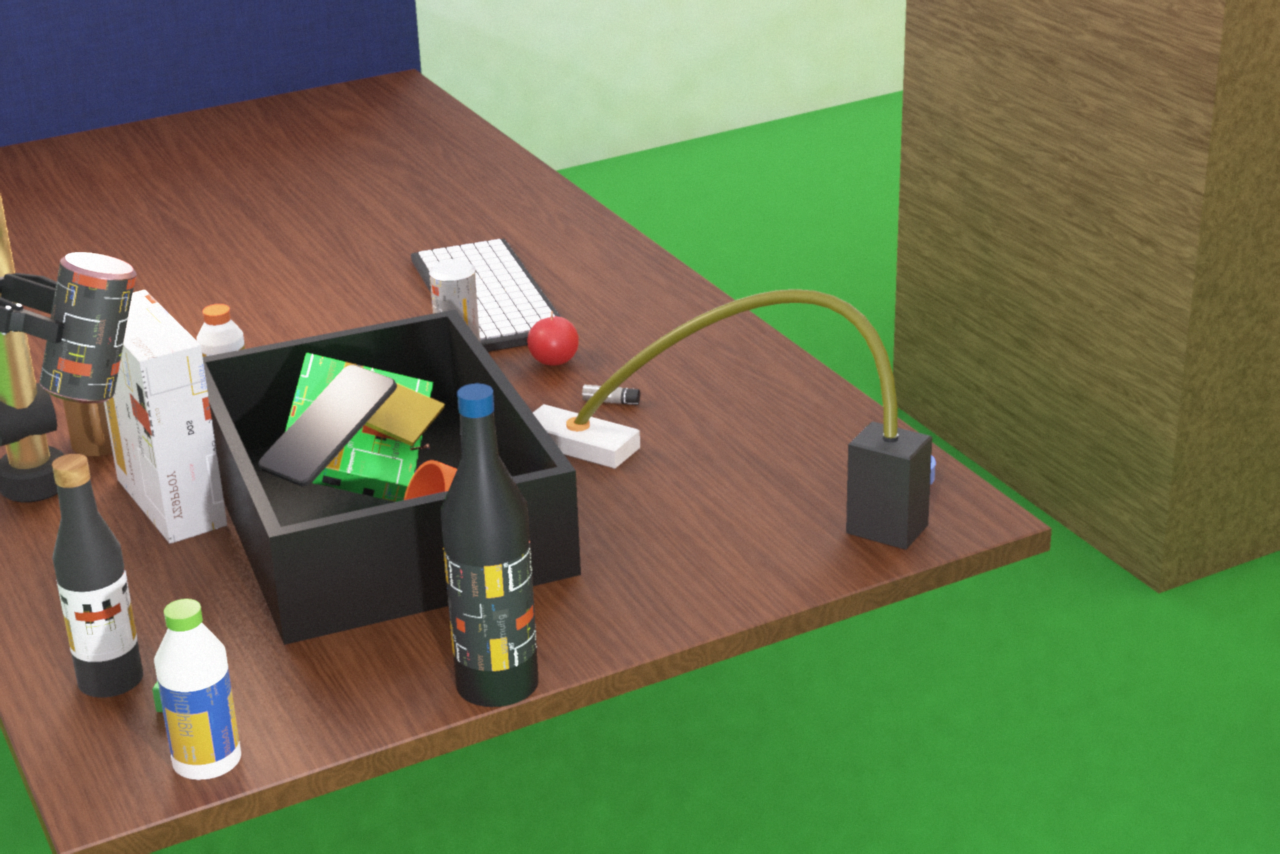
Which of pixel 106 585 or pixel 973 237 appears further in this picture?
pixel 973 237

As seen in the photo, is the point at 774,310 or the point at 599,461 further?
the point at 774,310

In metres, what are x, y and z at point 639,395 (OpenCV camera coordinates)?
(-0.001, -0.036, 2.318)

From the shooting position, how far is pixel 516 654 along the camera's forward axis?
179.8cm

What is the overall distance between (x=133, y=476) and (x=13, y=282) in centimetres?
33.6

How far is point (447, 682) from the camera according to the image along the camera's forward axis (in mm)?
1852

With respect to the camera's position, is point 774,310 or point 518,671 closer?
point 518,671

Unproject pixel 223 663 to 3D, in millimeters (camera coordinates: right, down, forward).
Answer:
(-353, 200, 1709)

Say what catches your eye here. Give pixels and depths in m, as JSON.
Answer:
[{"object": "box", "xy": [165, 425], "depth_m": 2.021}, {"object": "can", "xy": [88, 328], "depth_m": 1.769}]

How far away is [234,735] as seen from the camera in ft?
5.724

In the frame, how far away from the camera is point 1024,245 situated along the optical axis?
10.779ft

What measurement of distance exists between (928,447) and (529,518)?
0.405 meters

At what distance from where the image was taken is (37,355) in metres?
2.476

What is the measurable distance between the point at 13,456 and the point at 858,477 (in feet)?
2.943

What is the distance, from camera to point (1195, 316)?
9.742 ft

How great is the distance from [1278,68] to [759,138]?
2.291 metres

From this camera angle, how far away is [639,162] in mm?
4917

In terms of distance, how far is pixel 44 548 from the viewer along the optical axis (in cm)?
207.9
